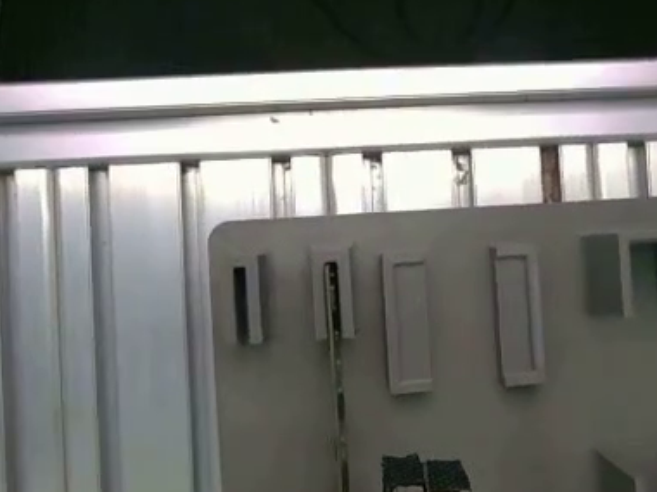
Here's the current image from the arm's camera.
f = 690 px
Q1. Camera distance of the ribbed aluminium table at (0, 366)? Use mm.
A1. Approximately 307 mm.

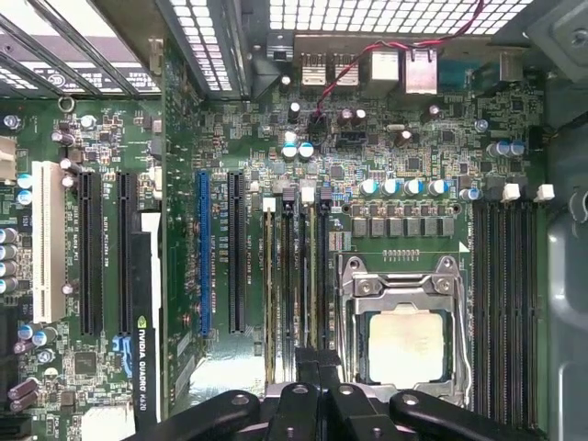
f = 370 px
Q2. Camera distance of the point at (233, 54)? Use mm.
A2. Approximately 156 mm.

